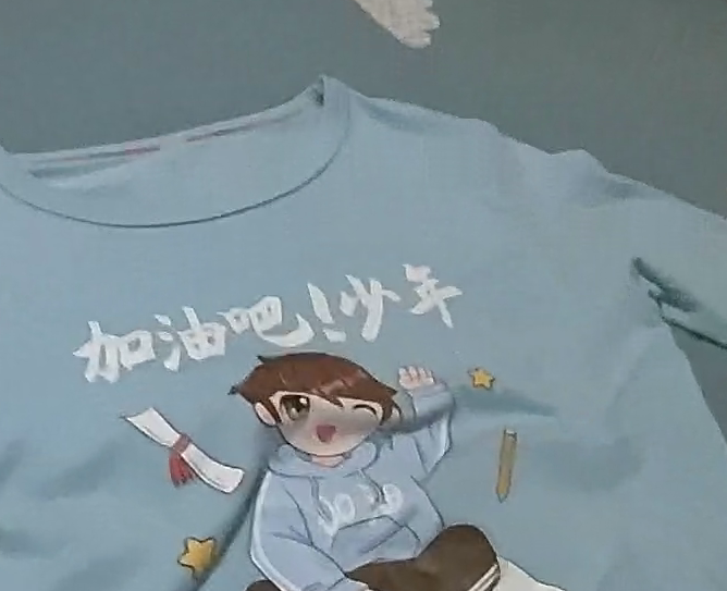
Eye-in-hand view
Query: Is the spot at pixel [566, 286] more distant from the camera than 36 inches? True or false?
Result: False
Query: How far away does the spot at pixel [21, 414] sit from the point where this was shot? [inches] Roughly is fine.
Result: It's about 11 inches away.
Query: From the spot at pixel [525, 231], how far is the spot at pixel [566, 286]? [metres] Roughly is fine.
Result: Roughly 0.04 metres.
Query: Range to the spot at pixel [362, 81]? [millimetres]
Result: Estimated at 501 millimetres.
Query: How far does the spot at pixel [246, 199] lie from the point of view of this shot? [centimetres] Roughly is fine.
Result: Looks like 38 centimetres.
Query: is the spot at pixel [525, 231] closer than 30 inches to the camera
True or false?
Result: True
